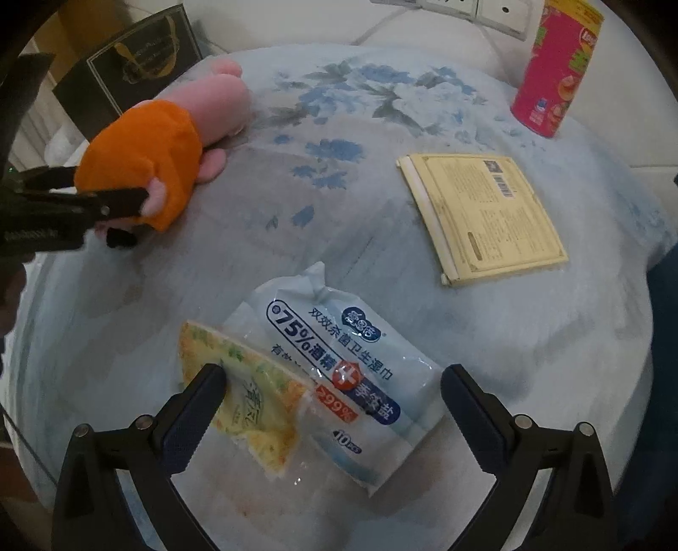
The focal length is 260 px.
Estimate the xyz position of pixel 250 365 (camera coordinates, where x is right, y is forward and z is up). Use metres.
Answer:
(-0.033, 0.098, -0.031)

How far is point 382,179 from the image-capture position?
16.5 centimetres

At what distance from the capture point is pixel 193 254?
0.510 ft

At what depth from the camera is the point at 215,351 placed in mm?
103

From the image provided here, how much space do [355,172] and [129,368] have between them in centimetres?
20.5

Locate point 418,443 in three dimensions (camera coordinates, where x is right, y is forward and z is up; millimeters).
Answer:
(41, 105, -74)

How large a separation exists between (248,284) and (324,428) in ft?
0.29

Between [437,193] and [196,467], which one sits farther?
[437,193]

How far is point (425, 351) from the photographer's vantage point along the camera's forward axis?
123mm

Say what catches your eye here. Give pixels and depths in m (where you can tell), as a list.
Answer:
- yellow booklet [483, 221]: 0.137 m
- red can [555, 72]

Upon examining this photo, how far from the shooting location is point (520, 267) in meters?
0.12

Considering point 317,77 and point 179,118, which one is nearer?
point 179,118

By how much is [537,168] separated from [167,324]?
320mm

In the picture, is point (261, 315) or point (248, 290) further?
point (248, 290)

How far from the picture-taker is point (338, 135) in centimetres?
18.7

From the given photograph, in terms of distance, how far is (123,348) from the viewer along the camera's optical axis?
0.14m

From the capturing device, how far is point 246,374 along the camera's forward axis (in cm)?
9.8

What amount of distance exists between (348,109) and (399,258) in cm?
16.2
